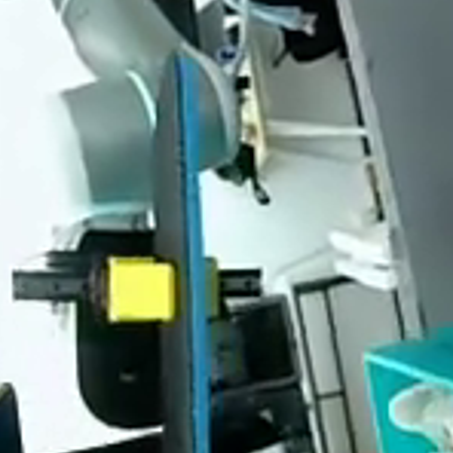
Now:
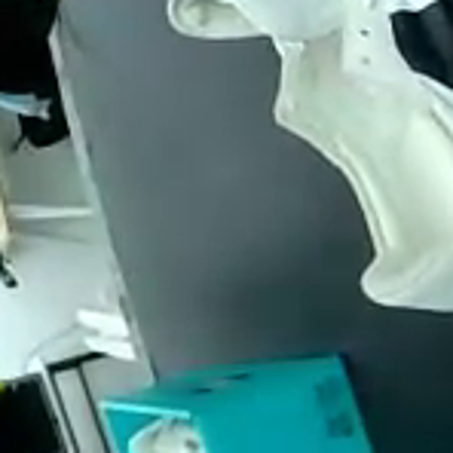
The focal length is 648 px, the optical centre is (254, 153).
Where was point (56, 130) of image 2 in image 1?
[324, 44]
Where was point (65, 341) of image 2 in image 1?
[314, 262]
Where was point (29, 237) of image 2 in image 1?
[287, 154]
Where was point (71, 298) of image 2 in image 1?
[325, 219]
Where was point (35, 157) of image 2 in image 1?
[298, 73]
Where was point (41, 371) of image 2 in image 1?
[286, 292]
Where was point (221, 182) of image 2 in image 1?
out of view
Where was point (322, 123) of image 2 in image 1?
out of view
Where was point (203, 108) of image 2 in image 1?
out of view
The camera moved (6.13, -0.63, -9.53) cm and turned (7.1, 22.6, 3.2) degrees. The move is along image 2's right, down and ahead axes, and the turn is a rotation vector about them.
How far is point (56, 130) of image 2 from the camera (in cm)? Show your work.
Match in image 1: (324, 44)
Lens distortion: too large to triangulate
Depth ≈ 281.2 cm
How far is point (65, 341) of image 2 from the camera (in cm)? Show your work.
Match in image 1: (314, 262)
Lens distortion: too large to triangulate
Depth ≈ 312.0 cm
